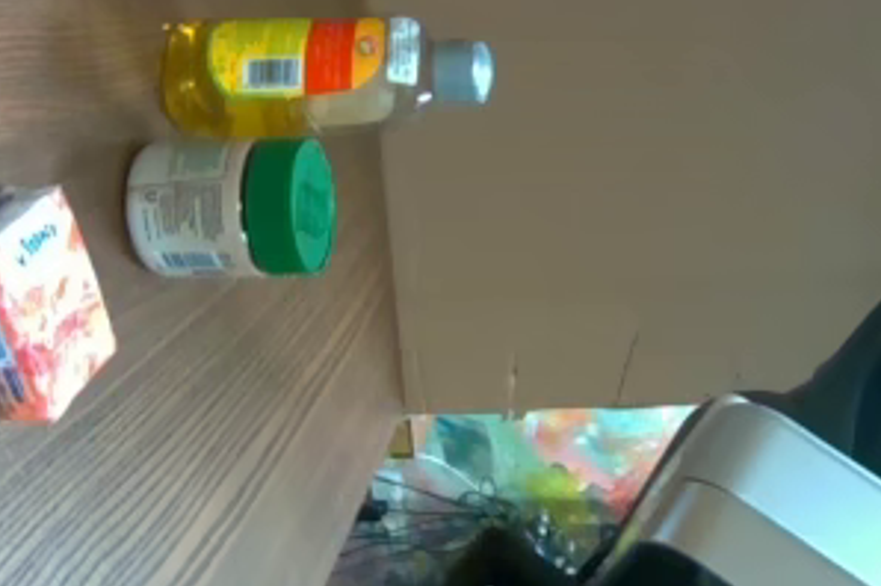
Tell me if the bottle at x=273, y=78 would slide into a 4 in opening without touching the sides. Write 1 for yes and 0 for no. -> 1
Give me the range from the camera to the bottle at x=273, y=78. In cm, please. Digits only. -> 47.7
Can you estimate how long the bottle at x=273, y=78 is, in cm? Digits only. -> 16.5
